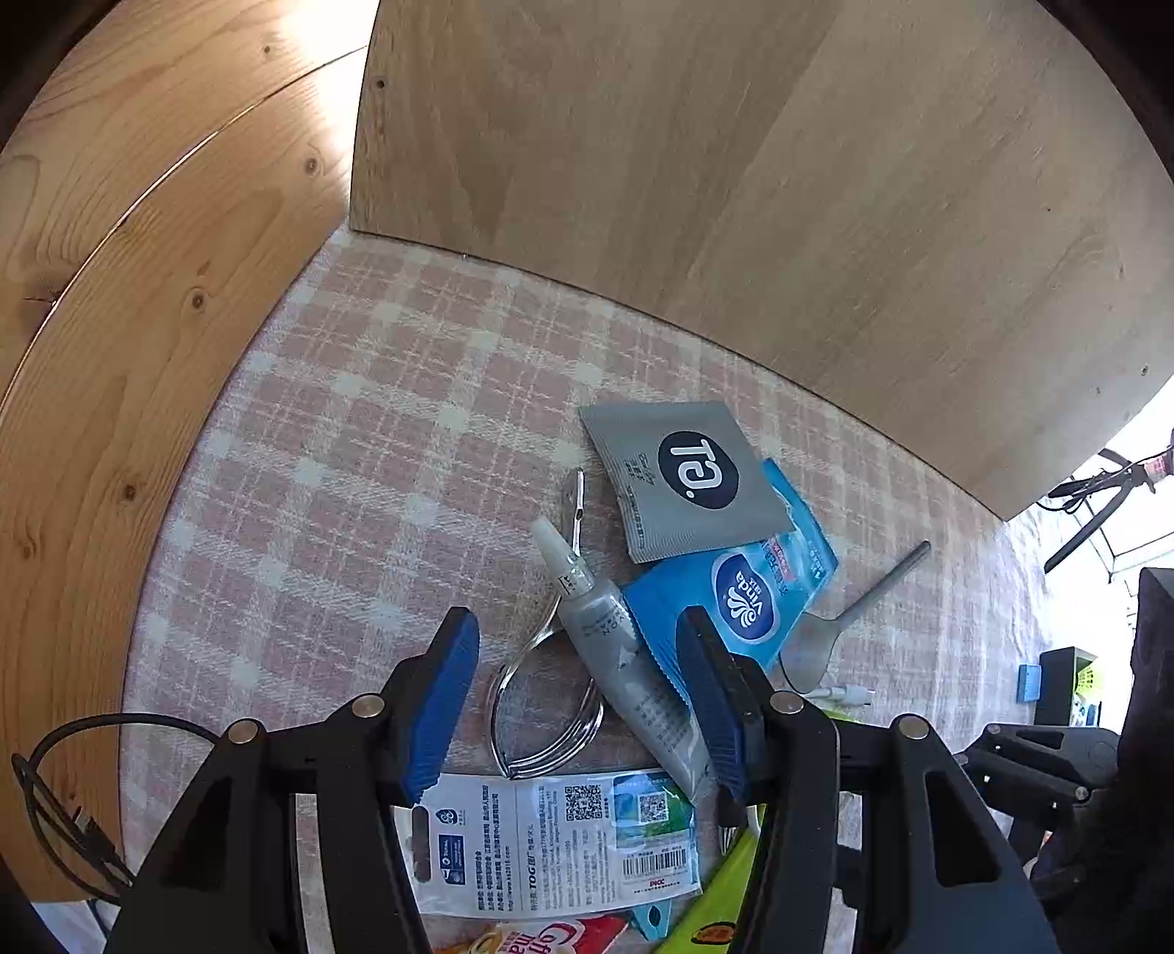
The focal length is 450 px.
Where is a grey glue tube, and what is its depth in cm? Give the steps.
Location: (593, 610)
Opposite edges: (590, 673), (643, 643)
Size in the image = √((643 − 590)² + (673 − 643)²) = 61 px
Real size ≈ 2.1 cm
Depth = focal length × real size / size in the image = 450 × 2.1 / 61 = 15.5 cm
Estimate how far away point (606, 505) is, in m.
0.181
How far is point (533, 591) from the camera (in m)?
0.163
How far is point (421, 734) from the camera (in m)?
0.070
